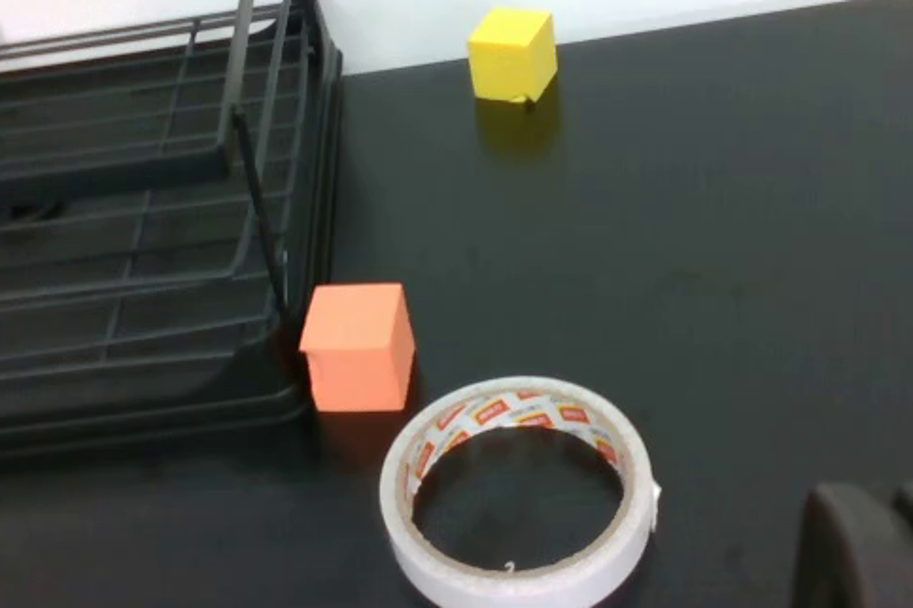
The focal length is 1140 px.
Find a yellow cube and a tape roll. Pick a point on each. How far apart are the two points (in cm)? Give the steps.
Yellow cube: at (511, 48), depth ≈ 61.0 cm
Tape roll: at (562, 590), depth ≈ 37.9 cm
Difference in the image plane ≈ 22.2 cm
Depth difference = 61.0 − 37.9 = 23.1 cm
Straight-line distance = √(difference in the image plane² + depth difference²) = √(22.2² + 23.1²) = 32.0 cm
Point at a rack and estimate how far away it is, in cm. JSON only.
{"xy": [53, 269], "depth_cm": 54.9}
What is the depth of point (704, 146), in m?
0.57
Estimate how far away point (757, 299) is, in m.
0.48
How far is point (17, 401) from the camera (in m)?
0.47
